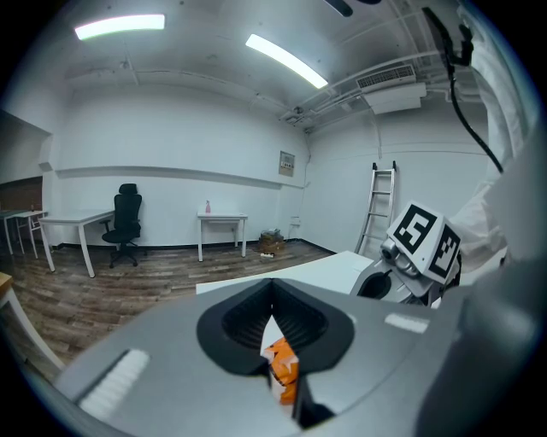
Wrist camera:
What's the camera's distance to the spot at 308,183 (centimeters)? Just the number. 285.6
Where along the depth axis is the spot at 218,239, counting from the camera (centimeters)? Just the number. 226.5
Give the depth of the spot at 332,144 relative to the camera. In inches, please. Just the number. 89.4
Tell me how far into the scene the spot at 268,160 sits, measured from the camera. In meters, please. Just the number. 2.376
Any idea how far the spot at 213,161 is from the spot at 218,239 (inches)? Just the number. 53.5
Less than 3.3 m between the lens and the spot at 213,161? Yes
